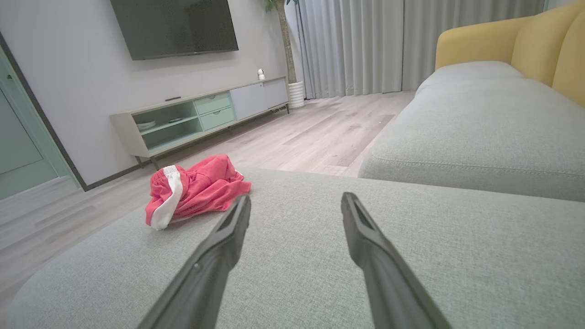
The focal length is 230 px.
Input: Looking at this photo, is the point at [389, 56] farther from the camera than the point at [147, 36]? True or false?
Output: True.
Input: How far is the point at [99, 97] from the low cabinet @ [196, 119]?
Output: Approx. 74 centimetres.
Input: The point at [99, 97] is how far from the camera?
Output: Approx. 174 centimetres.
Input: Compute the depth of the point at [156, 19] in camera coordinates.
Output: Approx. 190 centimetres.
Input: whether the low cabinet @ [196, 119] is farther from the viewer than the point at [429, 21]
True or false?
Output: False.
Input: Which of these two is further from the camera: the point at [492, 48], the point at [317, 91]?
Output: The point at [317, 91].
